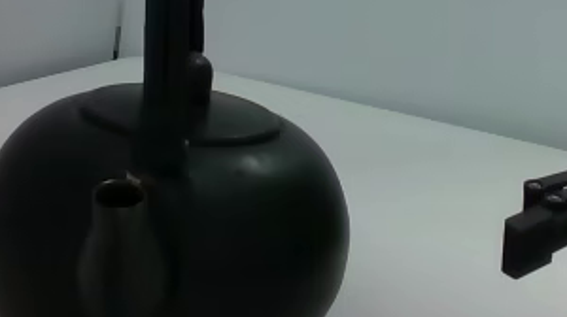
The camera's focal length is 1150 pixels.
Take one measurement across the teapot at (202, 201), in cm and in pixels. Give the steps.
Real span ≈ 12.0 cm
Opposite edges: (56, 102), (336, 293)
Apparent span = √((336 − 56)² + (293 − 102)²) = 339 px
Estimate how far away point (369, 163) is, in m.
0.707
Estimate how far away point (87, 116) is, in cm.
40.0
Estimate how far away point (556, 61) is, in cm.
81.8
